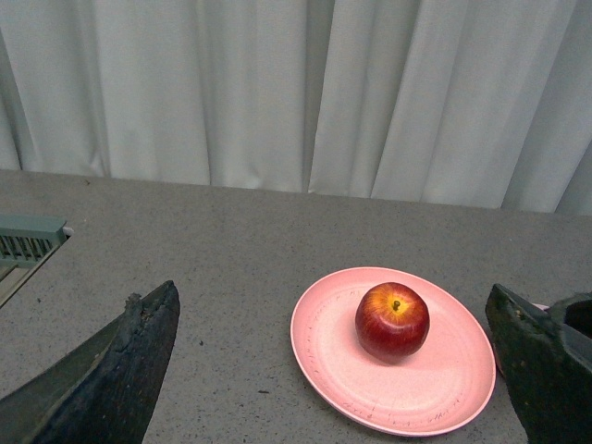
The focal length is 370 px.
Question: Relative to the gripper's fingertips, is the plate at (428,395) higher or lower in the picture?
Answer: Lower

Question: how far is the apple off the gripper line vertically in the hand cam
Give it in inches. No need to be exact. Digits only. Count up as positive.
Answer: -8

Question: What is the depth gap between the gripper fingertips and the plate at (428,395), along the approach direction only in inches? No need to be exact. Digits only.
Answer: 6

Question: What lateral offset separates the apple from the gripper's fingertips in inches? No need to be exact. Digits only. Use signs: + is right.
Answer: +4

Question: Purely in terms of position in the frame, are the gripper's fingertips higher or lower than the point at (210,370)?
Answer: Higher

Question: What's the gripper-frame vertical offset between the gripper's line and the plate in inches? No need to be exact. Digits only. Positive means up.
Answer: -11

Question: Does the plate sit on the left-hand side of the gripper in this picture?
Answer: No

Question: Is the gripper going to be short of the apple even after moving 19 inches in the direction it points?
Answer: No

